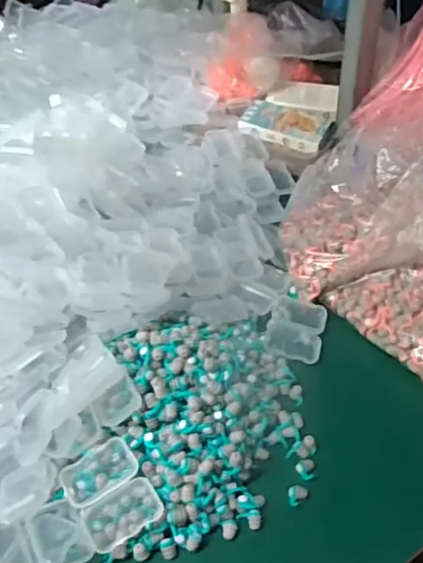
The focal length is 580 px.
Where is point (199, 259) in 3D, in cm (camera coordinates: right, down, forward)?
(-1.0, -2.1, 64.3)

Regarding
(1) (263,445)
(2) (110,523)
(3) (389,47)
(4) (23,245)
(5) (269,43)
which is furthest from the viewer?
(5) (269,43)

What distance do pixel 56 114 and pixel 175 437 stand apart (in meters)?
0.496

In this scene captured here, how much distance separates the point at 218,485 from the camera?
448 mm

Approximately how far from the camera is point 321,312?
1.984 feet

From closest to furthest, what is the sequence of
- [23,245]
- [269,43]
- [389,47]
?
[23,245] < [389,47] < [269,43]

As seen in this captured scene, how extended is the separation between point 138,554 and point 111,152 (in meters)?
0.469

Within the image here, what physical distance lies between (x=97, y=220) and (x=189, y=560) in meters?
0.370

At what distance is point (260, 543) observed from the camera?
43.0 cm

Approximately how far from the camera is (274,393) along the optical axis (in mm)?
526

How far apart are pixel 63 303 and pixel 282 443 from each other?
0.782 ft

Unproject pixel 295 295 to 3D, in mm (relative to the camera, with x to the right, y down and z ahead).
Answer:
(94, 17, 633)

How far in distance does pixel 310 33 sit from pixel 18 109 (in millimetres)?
417

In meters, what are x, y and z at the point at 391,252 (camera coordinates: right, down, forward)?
(0.189, -0.029, 0.589)

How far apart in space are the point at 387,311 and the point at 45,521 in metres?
0.368

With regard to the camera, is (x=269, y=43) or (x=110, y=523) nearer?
(x=110, y=523)

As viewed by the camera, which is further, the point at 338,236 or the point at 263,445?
the point at 338,236

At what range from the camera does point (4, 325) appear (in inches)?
20.12

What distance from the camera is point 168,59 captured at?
0.898 metres

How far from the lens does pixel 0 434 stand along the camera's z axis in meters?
0.464

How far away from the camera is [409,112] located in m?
0.667

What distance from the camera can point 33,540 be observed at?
16.63 inches

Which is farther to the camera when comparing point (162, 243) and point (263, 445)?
point (162, 243)
